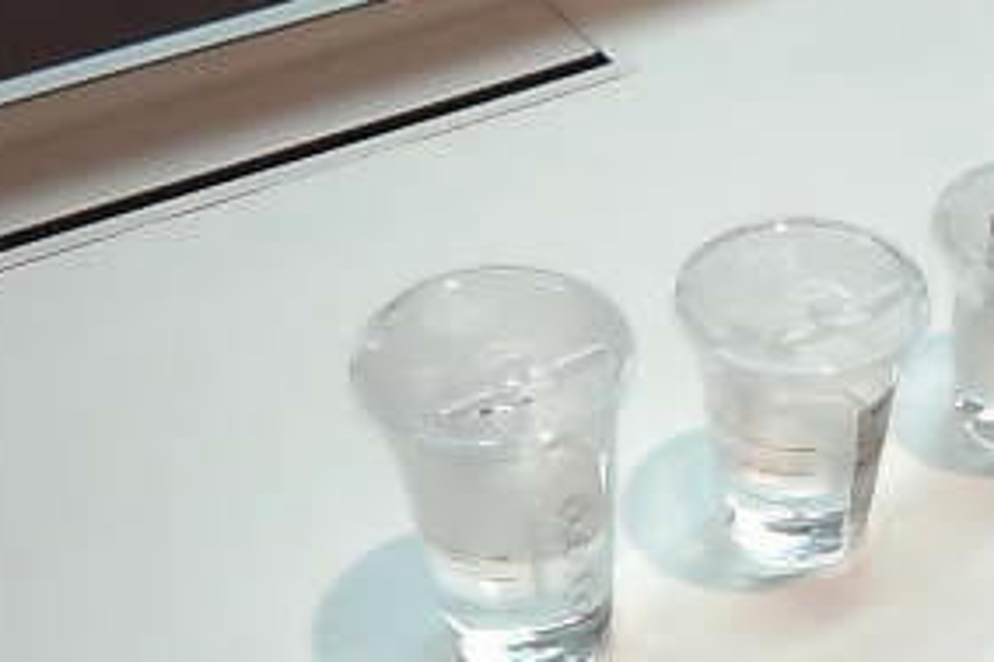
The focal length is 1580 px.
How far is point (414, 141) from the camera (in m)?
0.890
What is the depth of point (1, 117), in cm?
90.4
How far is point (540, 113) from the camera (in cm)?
91.0
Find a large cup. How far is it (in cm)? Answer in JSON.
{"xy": [488, 373], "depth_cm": 54.0}
